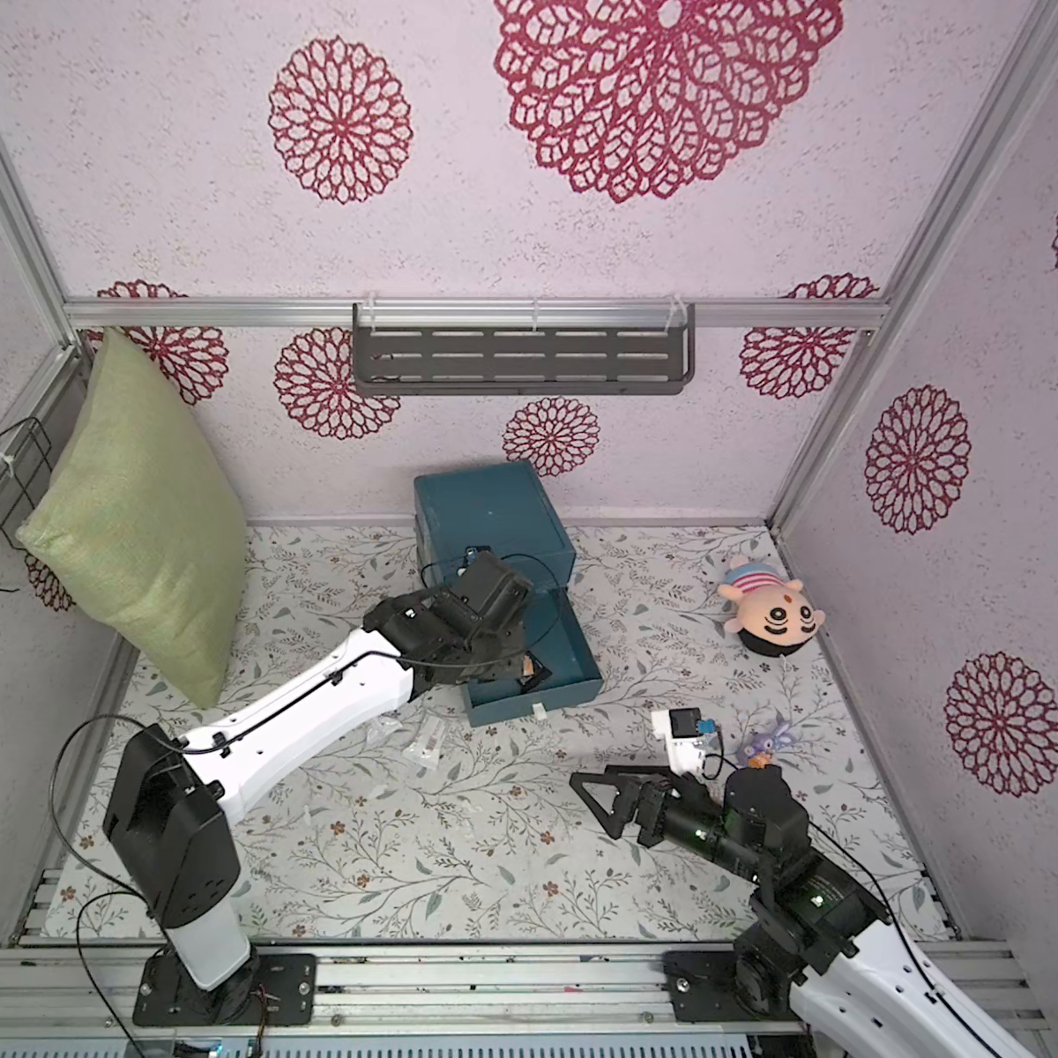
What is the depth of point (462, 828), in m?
0.883
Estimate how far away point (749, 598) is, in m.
1.056
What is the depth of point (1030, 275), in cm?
75.3
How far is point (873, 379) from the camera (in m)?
1.019
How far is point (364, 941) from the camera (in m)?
0.797
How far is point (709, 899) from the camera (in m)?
0.822
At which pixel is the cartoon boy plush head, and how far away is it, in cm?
(776, 617), 99.7 cm
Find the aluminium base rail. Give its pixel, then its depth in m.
(609, 991), 0.766 m
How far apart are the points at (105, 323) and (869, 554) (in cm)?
121.3
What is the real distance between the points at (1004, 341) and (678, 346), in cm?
37.4
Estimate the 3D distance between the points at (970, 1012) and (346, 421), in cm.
103.9
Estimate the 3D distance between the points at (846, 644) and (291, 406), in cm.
101.5
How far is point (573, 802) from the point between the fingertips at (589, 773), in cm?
15.5
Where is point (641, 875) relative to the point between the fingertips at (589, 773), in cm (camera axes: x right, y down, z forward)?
8.3, 15.0, 7.0
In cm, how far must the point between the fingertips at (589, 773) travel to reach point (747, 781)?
19.6
